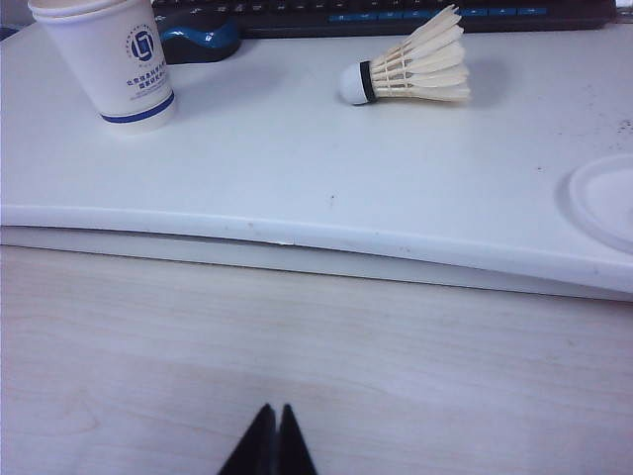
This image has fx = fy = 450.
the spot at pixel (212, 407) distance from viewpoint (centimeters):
24.3
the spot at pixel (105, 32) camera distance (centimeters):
27.5
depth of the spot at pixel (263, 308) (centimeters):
28.7
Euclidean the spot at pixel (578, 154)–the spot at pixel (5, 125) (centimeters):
43.3
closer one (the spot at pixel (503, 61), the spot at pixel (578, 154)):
spot at pixel (578, 154)
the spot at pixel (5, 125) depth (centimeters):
38.0
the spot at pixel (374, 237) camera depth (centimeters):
23.7
